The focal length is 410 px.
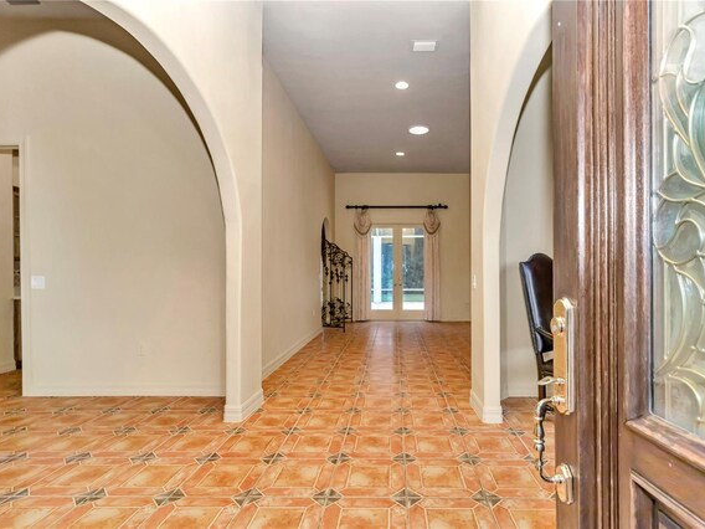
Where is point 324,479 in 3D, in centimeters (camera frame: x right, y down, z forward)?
(-15, 116, 221)

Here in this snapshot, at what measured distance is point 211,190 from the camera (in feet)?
12.4

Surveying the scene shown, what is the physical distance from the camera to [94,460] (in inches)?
99.8

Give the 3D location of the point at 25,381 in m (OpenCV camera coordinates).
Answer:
(-2.96, 1.07, 3.84)

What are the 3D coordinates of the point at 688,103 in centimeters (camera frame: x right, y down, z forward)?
(48, -23, 57)

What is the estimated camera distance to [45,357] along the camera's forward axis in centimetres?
384

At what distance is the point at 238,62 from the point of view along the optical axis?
10.7 feet

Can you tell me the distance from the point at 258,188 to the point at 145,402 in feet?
6.86

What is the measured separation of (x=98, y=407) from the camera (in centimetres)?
350

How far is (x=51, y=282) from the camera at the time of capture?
385 centimetres

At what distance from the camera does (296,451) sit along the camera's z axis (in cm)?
256

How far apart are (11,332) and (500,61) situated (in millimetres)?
5643

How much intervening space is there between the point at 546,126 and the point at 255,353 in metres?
3.21

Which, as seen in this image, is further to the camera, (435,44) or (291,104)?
(291,104)

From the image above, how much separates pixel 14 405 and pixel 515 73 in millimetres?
4632

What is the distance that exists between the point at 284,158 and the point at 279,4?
195cm

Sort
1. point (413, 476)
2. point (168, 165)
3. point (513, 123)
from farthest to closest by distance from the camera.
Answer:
point (168, 165), point (513, 123), point (413, 476)

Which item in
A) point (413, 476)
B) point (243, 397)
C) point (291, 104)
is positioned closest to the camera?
point (413, 476)

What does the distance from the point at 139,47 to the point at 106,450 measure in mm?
3297

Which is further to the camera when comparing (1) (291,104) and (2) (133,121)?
(1) (291,104)

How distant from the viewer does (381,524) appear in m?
1.81

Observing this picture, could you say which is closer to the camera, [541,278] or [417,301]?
[541,278]

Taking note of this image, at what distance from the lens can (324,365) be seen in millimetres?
4866
